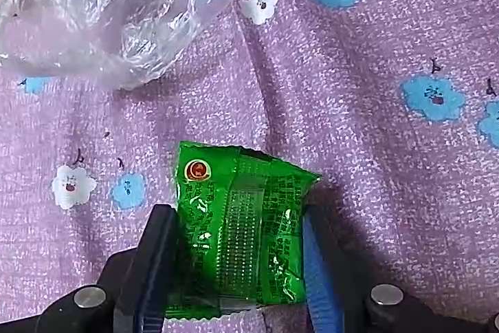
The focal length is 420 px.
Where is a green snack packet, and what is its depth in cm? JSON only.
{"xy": [240, 229], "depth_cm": 10.8}
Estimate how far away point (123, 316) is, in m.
0.072
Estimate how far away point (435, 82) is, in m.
0.143
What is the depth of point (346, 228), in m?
0.130
